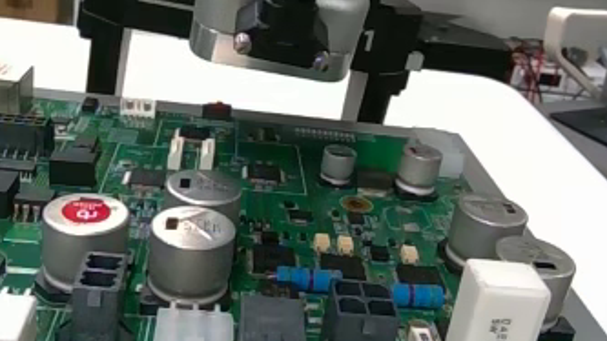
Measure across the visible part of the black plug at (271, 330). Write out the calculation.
Physical size ≈ 1.3 cm
Opposite edges: (237, 330), (305, 330)
Size in pixels = 305 − 237 = 68 px
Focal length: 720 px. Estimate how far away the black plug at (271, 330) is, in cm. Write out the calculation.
Distance = focal length × physical size ÷ size in pixels = 720 × 1.3 ÷ 68 = 13.8 cm
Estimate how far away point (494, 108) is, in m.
0.81
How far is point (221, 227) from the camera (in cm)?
15.7
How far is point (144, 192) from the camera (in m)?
0.20
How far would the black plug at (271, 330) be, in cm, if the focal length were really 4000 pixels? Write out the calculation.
Distance = focal length × physical size ÷ size in pixels = 4000 × 1.3 ÷ 68 = 76.5 cm
